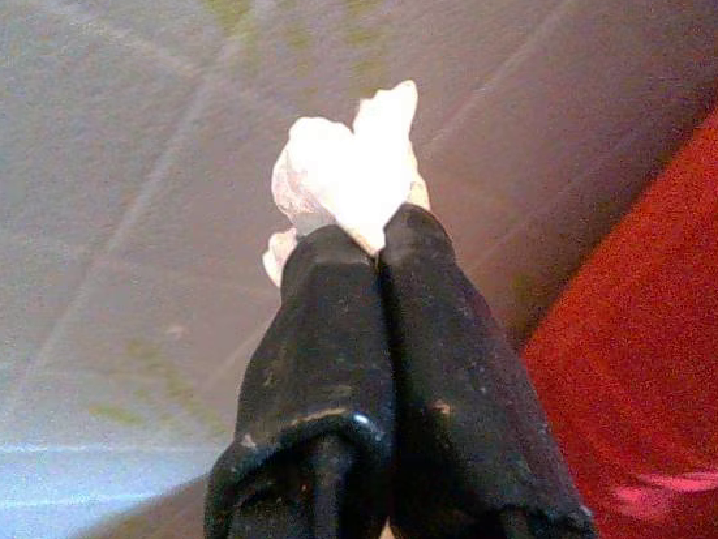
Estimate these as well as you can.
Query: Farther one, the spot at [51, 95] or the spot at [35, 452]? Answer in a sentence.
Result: The spot at [35, 452] is deeper.
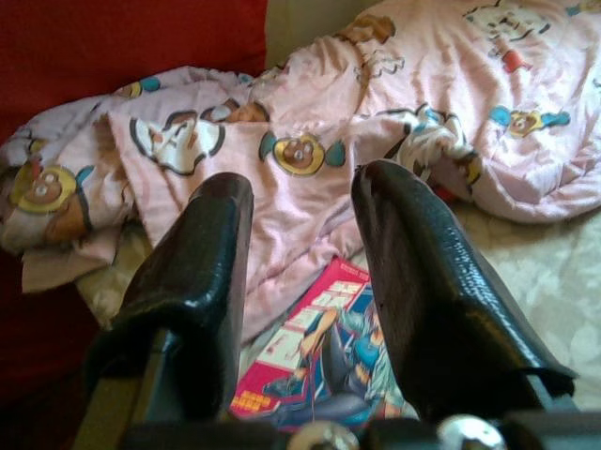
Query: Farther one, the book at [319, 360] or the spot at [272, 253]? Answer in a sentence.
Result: The spot at [272, 253] is deeper.
